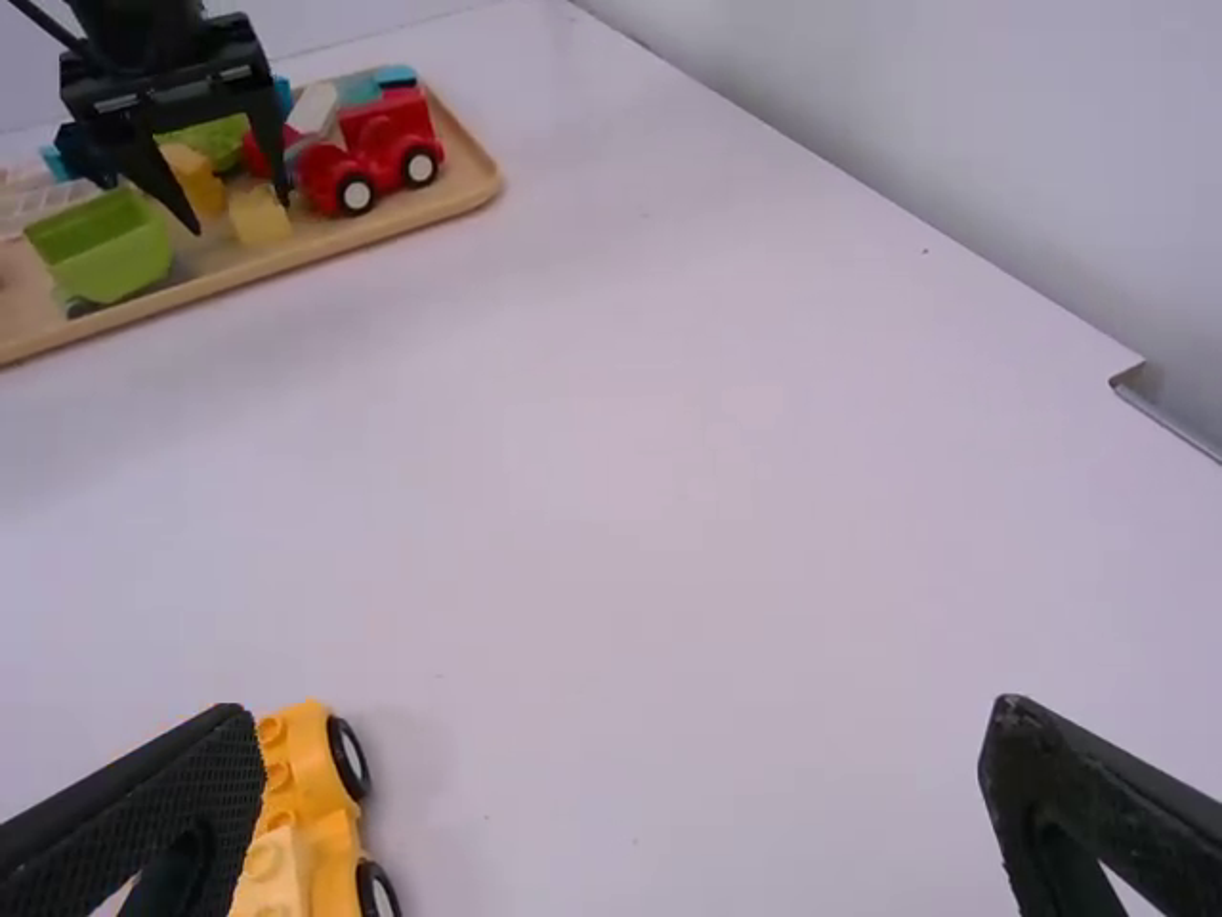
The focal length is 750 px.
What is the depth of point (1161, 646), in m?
0.254
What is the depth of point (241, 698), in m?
0.272
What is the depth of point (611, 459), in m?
0.334
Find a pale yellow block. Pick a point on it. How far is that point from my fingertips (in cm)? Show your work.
Where the fingertips would meet: at (618, 742), depth ≈ 9.5 cm
Pale yellow block: at (256, 214), depth ≈ 47.6 cm
Forward = object depth - fingertip depth = 47.6 - 9.5 = 38.1 cm
Right of the fingertips ≈ -22.9 cm
Down from the fingertips ≈ -19.6 cm
Distance = √(forward² + right² + down²) = √(38.1² + (-22.9)² + (-19.6)²) = 48.6 cm
